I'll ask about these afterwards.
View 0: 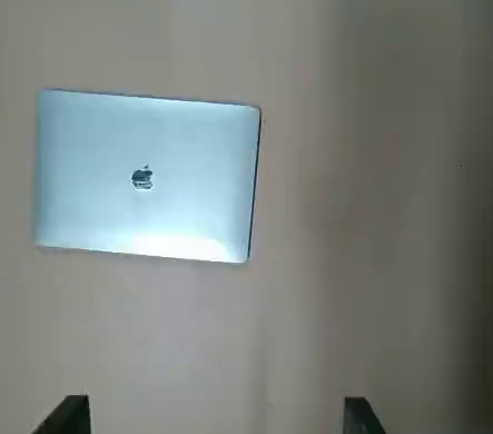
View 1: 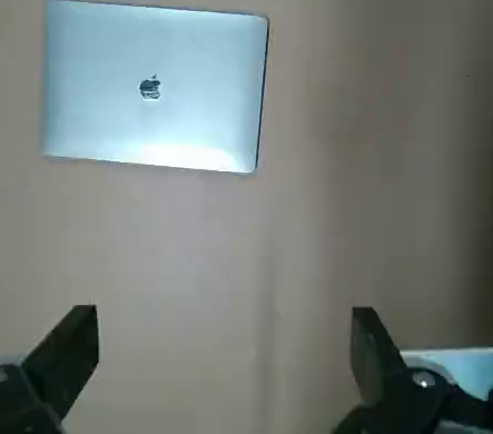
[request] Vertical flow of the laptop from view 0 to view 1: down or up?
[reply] up
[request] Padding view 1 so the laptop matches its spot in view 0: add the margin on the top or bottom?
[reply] top
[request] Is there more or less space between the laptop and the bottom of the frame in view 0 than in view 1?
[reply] less
